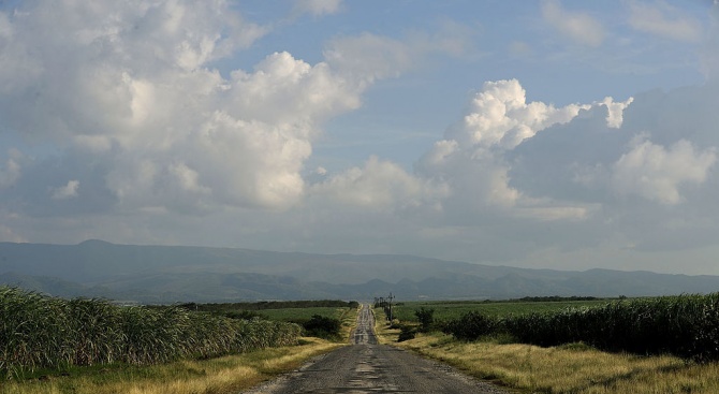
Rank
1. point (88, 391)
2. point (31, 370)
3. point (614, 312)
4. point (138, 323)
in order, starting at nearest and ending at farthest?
point (88, 391) < point (31, 370) < point (138, 323) < point (614, 312)

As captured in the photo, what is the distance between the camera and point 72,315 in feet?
106

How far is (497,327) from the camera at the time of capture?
74938 mm

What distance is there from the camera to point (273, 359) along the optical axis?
48.4m

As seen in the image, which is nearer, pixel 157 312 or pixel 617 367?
pixel 617 367

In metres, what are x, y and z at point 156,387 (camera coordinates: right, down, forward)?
(-7.60, 7.10, 24.41)

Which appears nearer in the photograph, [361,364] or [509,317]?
[361,364]

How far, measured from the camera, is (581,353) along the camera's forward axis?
130 feet

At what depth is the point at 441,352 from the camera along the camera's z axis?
57250mm

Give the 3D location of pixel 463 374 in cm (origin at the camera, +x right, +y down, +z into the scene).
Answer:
(544, 931, 3434)

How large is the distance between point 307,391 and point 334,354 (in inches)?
1298

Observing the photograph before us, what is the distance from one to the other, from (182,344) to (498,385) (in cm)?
2503

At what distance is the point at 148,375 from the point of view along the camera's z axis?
98.6 ft

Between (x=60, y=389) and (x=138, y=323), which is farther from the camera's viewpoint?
(x=138, y=323)

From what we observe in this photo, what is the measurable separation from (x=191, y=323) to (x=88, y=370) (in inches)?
700

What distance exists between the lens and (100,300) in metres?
35.5

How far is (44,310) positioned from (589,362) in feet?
85.8

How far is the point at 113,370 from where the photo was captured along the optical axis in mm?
31969

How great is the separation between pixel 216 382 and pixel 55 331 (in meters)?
7.86

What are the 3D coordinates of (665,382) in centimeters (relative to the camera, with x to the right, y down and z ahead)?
(1065, 645, 2270)

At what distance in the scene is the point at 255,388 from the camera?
2766cm

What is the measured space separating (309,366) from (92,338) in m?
13.8

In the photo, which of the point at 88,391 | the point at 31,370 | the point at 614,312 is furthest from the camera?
the point at 614,312
